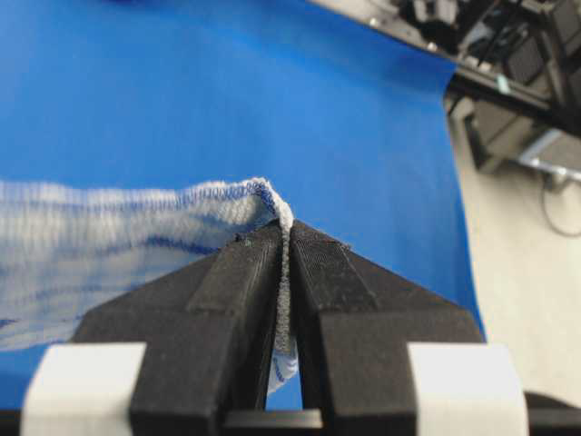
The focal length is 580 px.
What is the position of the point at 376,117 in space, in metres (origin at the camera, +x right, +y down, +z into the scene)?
(0.081, -0.082, 0.488)

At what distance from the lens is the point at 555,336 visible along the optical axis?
4.227 ft

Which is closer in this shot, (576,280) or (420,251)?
(420,251)

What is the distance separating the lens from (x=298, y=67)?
0.479 meters

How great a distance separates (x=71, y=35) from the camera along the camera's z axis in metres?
0.394

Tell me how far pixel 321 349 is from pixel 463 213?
1.359ft

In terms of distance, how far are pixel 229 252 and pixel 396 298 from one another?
0.043 metres

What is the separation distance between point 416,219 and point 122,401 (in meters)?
0.394

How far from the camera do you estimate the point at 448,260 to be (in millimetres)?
436

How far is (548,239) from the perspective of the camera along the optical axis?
4.811 feet

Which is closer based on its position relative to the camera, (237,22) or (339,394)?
(339,394)

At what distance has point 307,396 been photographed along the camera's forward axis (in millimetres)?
123

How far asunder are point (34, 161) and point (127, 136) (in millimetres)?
61

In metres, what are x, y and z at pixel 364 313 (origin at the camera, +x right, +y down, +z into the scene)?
(0.013, 0.015, 0.089)

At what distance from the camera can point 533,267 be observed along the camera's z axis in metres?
1.385

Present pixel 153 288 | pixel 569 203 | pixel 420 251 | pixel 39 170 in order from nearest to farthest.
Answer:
1. pixel 153 288
2. pixel 39 170
3. pixel 420 251
4. pixel 569 203

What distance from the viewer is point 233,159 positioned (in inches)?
15.66

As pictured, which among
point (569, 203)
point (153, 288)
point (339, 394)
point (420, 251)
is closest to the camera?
point (339, 394)

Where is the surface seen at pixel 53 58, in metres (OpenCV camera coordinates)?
(-0.149, -0.102, 0.378)

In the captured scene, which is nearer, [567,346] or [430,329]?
[430,329]

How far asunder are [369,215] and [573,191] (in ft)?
4.678

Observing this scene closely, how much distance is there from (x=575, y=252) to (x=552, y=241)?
2.89 inches

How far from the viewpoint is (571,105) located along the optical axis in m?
0.619
